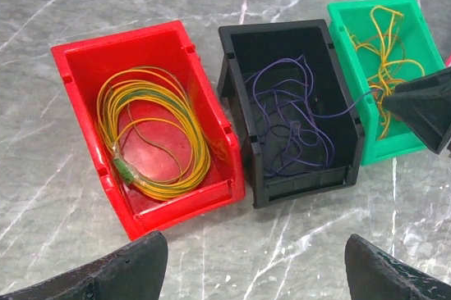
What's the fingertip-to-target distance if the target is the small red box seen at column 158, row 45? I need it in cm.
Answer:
27.8 centimetres
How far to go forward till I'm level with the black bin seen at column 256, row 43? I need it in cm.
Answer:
28.2 centimetres
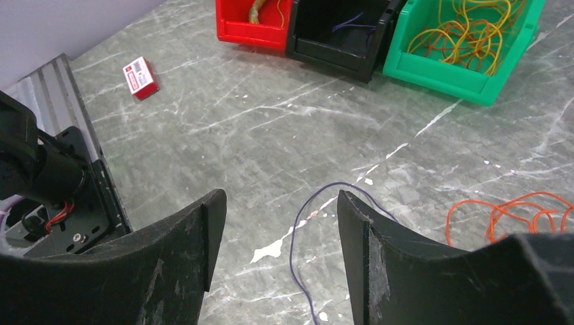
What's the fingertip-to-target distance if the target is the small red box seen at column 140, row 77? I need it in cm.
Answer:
40.2 centimetres
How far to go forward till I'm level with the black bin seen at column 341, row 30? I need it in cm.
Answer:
33.6 centimetres
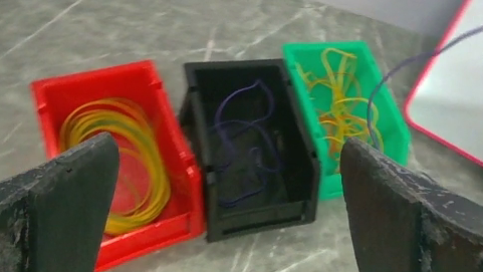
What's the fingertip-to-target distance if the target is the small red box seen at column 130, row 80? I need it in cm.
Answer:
32.8 centimetres
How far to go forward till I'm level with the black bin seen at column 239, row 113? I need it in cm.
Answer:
23.8 centimetres
